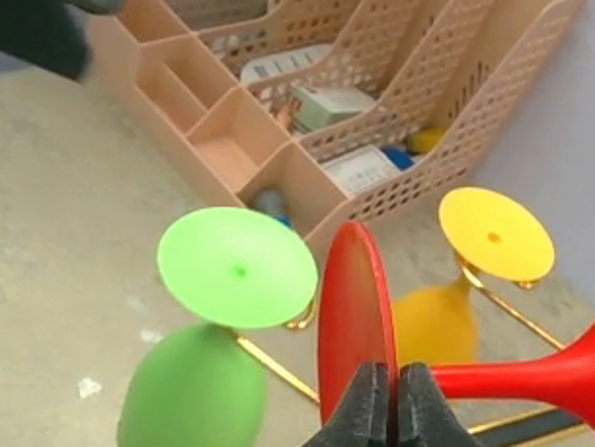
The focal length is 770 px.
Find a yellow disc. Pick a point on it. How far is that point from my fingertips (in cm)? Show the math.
Where the fingertips would meet: pixel (393, 377), depth ≈ 15.0 cm
Yellow disc: pixel (492, 231), depth ≈ 45.5 cm
Ahead = object depth - fingertip depth = 45.5 - 15.0 = 30.5 cm
Right of the fingertips ≈ 5.6 cm
Down from the fingertips ≈ -5.4 cm
Straight-line distance = √(ahead² + right² + down²) = √(30.5² + 5.6² + (-5.4)²) = 31.5 cm
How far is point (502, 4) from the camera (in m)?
0.81
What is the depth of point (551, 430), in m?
0.38
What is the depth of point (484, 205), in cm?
46.5
